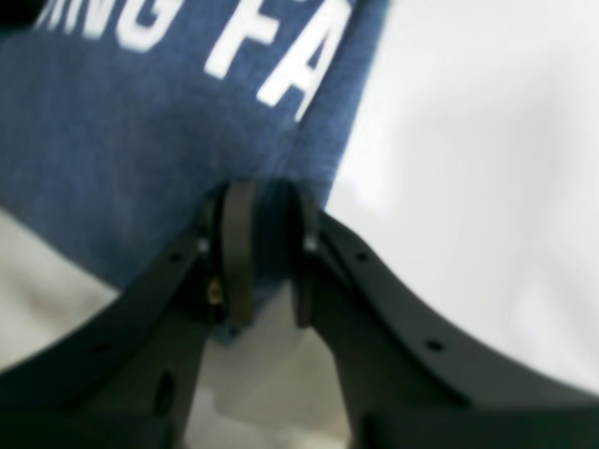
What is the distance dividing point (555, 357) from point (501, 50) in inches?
4.03

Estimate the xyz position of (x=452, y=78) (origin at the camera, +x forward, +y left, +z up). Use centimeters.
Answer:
(12.2, -5.2, 5.0)

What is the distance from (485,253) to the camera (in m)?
0.122

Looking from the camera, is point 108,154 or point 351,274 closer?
point 351,274

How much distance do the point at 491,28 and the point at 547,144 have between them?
42mm

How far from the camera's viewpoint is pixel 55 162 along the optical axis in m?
0.130

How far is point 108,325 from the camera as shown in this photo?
0.058 meters

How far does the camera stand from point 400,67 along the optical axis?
0.124 meters

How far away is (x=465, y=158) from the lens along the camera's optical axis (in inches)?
4.82

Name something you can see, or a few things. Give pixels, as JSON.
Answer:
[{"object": "t-shirt", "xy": [87, 156]}]

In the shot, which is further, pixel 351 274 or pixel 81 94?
pixel 81 94

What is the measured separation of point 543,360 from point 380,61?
0.115 metres

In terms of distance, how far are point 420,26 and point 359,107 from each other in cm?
3.3

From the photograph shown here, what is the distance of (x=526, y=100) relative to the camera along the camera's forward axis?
0.118m

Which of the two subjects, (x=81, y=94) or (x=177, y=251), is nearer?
(x=177, y=251)

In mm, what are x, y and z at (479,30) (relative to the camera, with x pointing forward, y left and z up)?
(118, -59, 64)

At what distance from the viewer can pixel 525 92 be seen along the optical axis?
11.8 centimetres

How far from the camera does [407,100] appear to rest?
124mm
